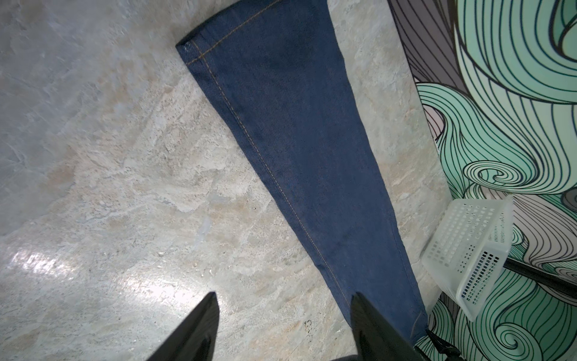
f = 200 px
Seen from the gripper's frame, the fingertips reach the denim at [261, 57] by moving 0.023 meters left, 0.103 meters up and 0.169 meters forward.
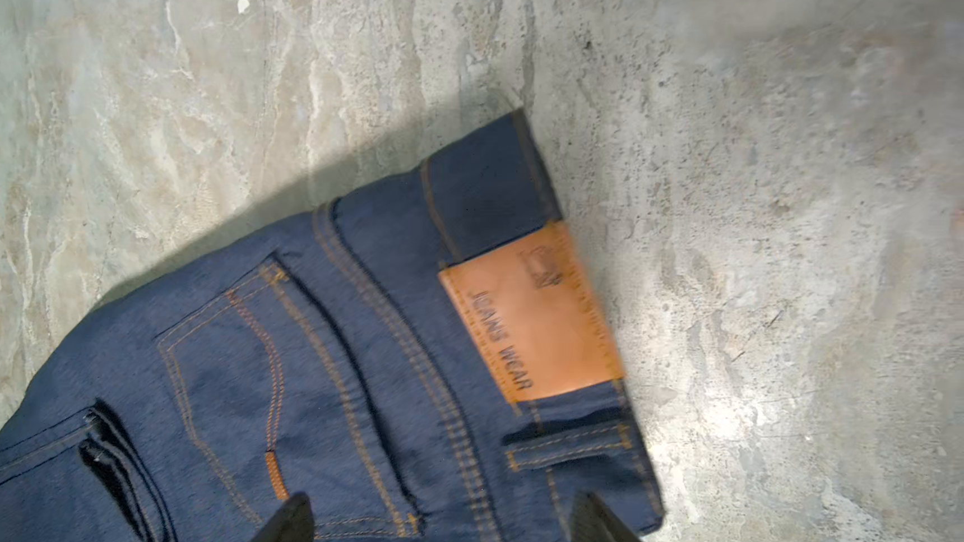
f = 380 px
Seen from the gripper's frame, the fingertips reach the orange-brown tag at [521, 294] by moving 0.037 meters right, 0.016 meters up and 0.086 meters forward.
